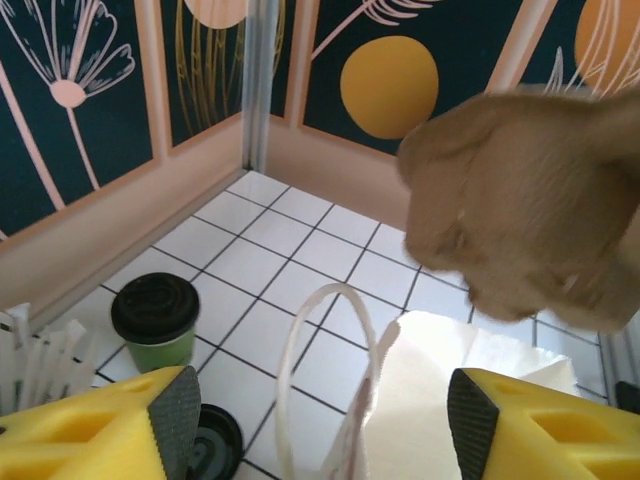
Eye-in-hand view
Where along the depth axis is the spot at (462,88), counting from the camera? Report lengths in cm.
Approximately 64.8 centimeters.
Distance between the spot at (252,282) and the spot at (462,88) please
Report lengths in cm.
46.4 centimeters or so.
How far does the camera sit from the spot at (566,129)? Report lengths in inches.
It's roughly 4.5 inches from the lens.
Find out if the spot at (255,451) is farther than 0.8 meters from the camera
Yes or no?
no
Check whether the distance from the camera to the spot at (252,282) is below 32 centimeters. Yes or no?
no
